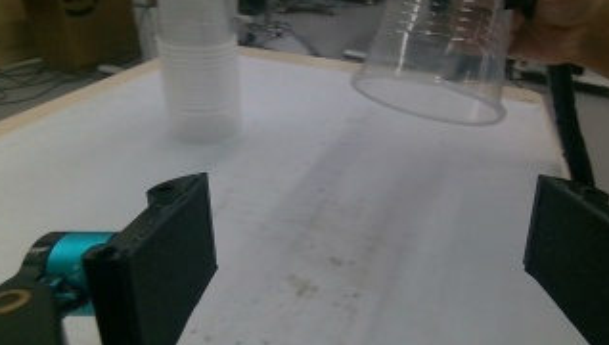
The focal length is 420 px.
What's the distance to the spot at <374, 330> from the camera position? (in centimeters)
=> 22.4 cm
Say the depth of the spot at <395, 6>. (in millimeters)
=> 168 mm
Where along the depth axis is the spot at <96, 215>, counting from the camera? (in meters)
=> 0.305 m
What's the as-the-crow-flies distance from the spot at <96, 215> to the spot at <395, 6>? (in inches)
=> 9.8 in
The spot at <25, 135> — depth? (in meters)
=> 0.406 m
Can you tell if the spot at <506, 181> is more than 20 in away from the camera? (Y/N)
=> N
